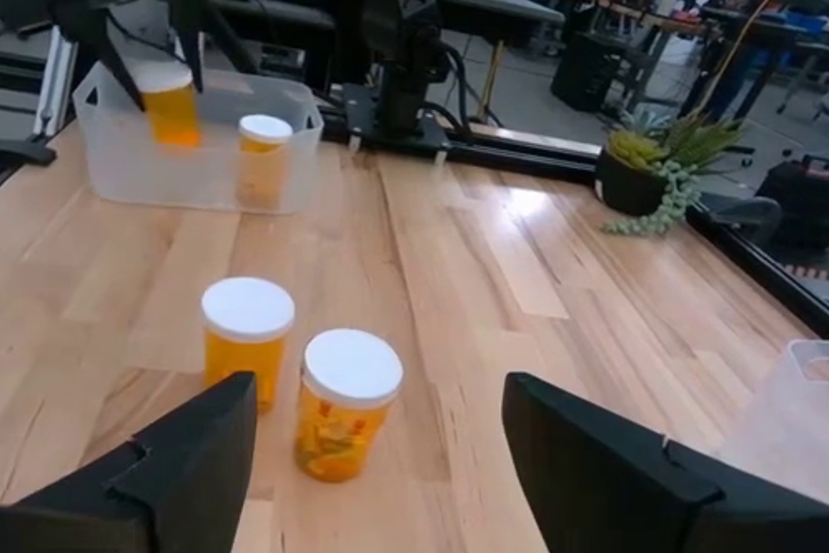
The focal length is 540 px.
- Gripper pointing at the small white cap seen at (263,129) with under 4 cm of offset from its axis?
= No
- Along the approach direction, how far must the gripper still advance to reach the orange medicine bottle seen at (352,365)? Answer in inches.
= 4.8
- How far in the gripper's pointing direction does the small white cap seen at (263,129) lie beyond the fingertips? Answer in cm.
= 37.1
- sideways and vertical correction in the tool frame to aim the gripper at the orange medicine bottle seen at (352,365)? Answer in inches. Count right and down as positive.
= (-0.2, 2.2)
